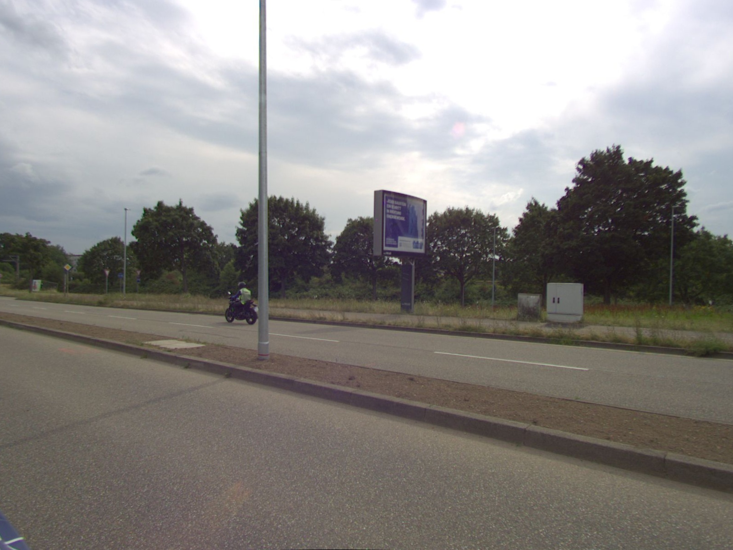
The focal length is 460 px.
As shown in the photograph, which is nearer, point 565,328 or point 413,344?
point 413,344

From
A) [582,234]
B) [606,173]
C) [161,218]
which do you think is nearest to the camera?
[582,234]

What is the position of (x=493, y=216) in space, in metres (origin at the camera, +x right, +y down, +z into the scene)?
(15.76, -7.11, 58.34)

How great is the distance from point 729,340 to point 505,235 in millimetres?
48108

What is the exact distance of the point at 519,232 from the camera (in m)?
62.1

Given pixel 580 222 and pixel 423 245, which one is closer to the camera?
pixel 423 245

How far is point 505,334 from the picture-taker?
13.6 metres

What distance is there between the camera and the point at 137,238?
4860 cm

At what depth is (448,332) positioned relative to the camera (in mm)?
14672

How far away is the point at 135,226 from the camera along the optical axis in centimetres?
4986

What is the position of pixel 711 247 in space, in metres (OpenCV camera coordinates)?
(47.13, -3.66, 65.65)

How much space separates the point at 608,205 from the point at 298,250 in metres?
29.6

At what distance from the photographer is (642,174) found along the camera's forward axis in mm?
41605

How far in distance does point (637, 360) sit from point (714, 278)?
6896 centimetres

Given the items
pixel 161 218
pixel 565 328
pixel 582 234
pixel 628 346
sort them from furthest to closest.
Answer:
1. pixel 161 218
2. pixel 582 234
3. pixel 565 328
4. pixel 628 346

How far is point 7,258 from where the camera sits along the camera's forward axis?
57175 mm

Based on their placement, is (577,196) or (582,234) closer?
(582,234)

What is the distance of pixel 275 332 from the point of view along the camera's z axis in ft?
49.2

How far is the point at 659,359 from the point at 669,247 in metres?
38.1

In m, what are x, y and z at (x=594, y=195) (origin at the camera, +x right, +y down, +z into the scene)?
(20.02, -6.79, 41.49)

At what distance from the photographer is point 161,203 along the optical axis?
50710 millimetres

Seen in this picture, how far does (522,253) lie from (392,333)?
4977 centimetres

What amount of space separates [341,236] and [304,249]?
21.7 feet
